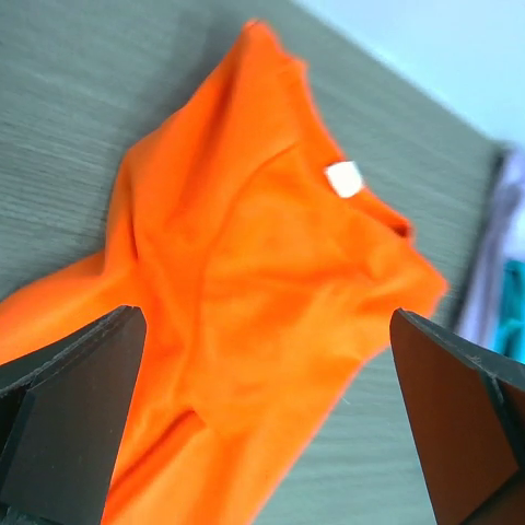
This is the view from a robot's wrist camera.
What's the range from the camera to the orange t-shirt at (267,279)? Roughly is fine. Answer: Approximately 26 centimetres
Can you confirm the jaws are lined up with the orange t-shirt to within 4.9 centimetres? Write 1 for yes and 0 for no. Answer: 0
